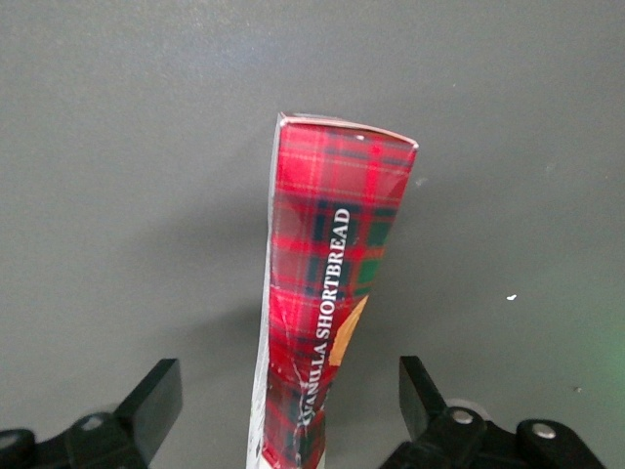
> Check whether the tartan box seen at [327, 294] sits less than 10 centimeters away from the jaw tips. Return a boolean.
true
